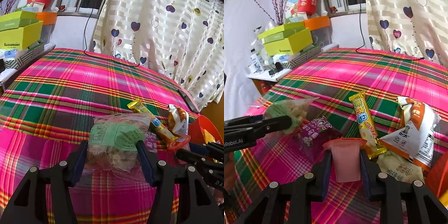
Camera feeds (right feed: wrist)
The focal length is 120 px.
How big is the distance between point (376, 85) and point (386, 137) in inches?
6.54

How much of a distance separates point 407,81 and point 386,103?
0.374ft

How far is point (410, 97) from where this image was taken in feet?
0.713

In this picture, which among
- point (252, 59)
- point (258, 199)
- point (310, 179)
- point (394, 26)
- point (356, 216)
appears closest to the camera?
point (258, 199)

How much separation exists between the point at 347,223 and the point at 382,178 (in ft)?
0.302

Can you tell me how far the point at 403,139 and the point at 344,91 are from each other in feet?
0.592

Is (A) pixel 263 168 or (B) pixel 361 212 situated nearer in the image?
(B) pixel 361 212

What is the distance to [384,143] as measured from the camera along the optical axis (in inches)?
5.43

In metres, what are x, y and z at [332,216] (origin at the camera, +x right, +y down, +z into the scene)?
(-0.007, 0.127, 0.102)

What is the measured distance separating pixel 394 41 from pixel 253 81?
3.825 ft

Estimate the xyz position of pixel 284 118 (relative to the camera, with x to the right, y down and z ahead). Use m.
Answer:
(-0.071, 0.008, 0.153)

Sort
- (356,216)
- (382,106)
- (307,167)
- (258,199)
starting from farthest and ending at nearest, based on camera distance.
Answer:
(382,106) → (307,167) → (356,216) → (258,199)

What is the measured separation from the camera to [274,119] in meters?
0.143

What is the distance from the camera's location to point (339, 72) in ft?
1.132

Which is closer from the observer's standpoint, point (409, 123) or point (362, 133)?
point (409, 123)

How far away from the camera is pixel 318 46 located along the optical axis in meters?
0.586

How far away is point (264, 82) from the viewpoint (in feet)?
3.040

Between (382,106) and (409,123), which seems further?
(382,106)

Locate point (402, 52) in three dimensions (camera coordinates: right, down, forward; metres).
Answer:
(0.301, -0.291, 0.442)

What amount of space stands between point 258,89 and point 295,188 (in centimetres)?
122.9

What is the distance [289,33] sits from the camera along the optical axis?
430 mm

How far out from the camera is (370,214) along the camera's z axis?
0.096 m

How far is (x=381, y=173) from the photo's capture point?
7.3cm
